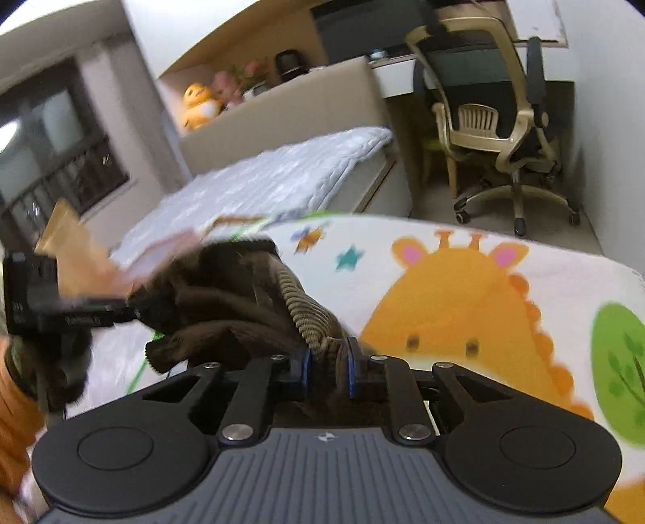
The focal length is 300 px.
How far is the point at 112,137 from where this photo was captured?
2022 mm

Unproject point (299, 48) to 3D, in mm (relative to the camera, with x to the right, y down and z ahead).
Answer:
(-182, -1465, 1547)

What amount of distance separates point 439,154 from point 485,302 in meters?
1.519

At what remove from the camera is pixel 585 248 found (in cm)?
89.7

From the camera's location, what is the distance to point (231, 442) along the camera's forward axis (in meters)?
0.053

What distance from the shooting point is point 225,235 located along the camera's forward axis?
0.723m

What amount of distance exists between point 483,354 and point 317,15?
1909 millimetres

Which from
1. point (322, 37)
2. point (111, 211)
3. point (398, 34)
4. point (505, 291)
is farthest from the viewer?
point (111, 211)

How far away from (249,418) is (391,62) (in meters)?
1.453

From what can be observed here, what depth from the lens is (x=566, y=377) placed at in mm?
187

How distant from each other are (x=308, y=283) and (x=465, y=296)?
8.45 inches

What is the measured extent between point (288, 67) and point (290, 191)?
53.67 inches

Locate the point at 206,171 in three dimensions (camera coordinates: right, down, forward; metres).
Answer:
(-0.833, -0.717, 1.872)

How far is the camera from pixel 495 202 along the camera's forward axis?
1.309 meters

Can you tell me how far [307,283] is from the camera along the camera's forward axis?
0.429m

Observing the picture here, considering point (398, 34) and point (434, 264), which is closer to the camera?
point (434, 264)

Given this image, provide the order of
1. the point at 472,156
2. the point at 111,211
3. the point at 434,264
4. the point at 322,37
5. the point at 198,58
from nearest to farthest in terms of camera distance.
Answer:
the point at 434,264 → the point at 472,156 → the point at 322,37 → the point at 198,58 → the point at 111,211

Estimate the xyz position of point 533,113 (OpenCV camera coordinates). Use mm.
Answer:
(650, -514, 689)

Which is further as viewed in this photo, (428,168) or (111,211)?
(111,211)

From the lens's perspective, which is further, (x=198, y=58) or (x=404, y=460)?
(x=198, y=58)

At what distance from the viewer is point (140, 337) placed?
496mm

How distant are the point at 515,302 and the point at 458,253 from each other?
10.4 cm

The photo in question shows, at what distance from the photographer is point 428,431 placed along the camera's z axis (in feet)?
0.182
